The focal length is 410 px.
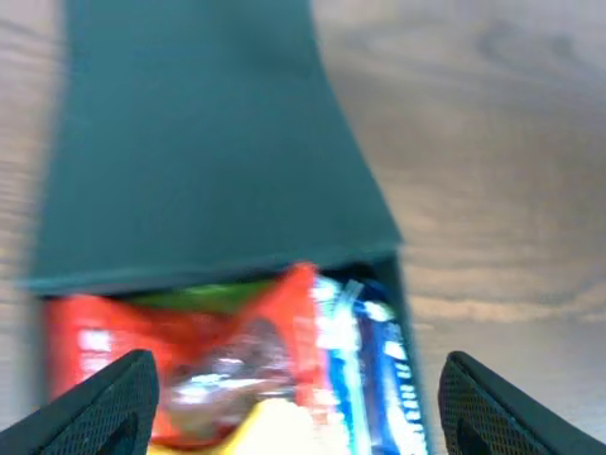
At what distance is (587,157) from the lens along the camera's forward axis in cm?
39.4

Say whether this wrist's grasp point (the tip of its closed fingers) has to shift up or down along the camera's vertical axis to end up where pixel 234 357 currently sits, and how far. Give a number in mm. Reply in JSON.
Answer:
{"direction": "down", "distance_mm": 33}

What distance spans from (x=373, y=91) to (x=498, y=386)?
12.33 inches

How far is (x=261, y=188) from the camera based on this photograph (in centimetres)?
24.3

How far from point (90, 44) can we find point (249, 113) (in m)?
0.13

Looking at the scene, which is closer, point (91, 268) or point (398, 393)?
point (91, 268)

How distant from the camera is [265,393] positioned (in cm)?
21.3

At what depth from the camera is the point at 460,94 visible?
374mm

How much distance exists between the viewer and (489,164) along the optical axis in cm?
36.5

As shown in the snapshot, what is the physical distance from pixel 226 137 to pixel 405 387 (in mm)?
186

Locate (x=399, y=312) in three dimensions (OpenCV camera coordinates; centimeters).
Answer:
(5.6, 5.0, 24.0)

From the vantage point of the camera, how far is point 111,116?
259mm

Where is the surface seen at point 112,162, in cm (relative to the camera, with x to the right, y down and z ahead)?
(-11.0, -3.8, 23.5)

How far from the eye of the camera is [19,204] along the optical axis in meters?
0.27

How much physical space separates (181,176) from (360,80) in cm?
19.1

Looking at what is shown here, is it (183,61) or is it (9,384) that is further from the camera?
(183,61)

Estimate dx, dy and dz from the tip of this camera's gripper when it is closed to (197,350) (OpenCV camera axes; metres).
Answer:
(-0.053, 0.032, 0.121)

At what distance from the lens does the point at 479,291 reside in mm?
335

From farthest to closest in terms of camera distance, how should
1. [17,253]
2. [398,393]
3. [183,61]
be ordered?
[183,61] → [17,253] → [398,393]

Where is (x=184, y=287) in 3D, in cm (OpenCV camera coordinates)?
(-7.3, 3.7, 25.2)

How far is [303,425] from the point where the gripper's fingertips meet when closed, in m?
0.14

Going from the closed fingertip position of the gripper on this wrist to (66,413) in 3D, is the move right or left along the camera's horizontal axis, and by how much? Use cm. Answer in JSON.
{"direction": "left", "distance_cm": 3.4}

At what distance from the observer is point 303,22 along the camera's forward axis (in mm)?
346

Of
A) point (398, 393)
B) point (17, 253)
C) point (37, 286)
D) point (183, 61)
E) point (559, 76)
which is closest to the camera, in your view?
point (37, 286)

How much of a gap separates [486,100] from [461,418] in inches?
14.18

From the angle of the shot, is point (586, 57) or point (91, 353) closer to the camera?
point (91, 353)

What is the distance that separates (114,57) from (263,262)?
20.1 cm
